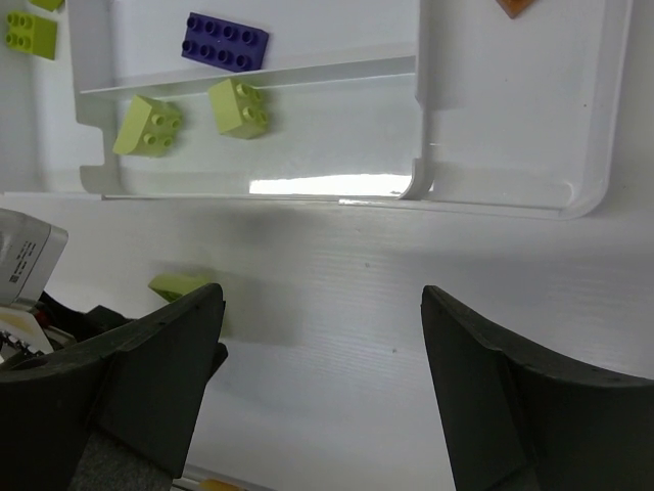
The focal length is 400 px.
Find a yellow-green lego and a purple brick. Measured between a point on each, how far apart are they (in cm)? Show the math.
Yellow-green lego: pixel (150, 127), depth ≈ 29.1 cm
Purple brick: pixel (232, 46), depth ≈ 27.7 cm
Difference in the image plane ≈ 8.2 cm
Depth difference = 29.1 - 27.7 = 1.4 cm
Total distance = √(difference in the image plane² + depth difference²) = √(8.2² + 1.4²) = 8.3 cm
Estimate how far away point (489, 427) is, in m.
0.083
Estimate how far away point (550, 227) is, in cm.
23.3
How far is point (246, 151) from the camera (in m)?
0.295
